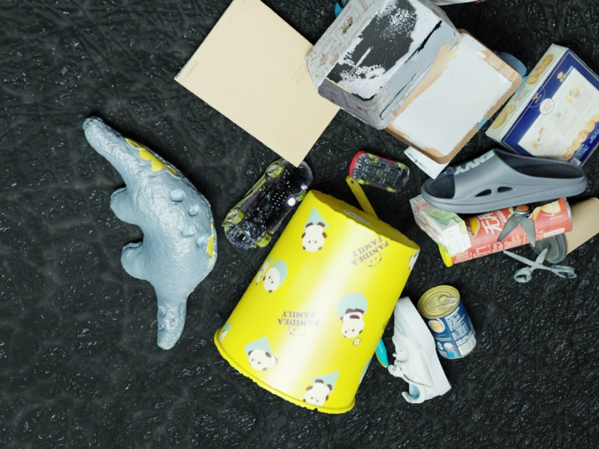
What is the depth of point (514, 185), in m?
1.15
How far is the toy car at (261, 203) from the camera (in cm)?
110.9
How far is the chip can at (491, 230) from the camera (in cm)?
125.5
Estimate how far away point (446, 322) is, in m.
1.29
